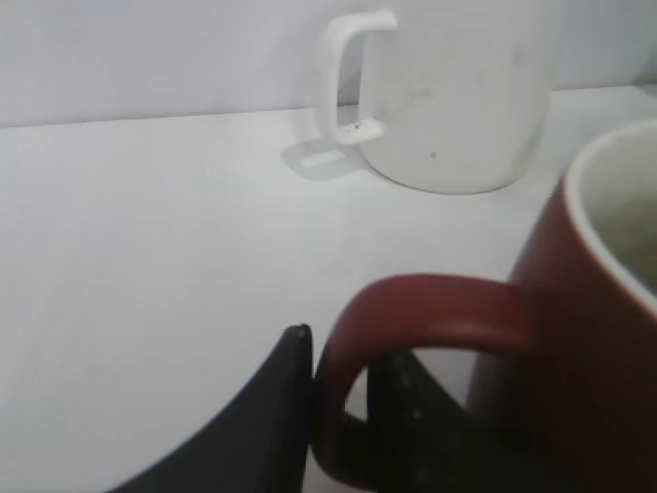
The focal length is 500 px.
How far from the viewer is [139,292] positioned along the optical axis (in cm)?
17.8

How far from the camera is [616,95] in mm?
322

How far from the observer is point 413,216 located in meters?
0.21

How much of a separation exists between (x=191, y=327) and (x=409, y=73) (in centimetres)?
12.8

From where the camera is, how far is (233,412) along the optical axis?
0.08m

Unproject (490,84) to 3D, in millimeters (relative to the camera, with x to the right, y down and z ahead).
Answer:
(64, -57, 200)

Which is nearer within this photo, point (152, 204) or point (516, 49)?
point (516, 49)

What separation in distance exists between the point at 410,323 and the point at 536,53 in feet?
0.53

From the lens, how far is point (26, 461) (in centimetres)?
12.8

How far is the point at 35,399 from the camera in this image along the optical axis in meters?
0.14

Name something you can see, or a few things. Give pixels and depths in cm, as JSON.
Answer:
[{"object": "red cup", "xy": [585, 340], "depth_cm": 7.5}]

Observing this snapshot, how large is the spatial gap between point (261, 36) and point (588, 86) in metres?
0.22

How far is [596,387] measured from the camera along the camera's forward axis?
0.07m

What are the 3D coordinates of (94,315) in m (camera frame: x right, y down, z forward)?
(-0.078, 0.029, 0.169)

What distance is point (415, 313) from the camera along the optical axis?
8.2 cm

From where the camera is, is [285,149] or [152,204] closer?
[152,204]

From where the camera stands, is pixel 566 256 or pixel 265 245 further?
pixel 265 245

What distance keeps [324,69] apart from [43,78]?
172 millimetres
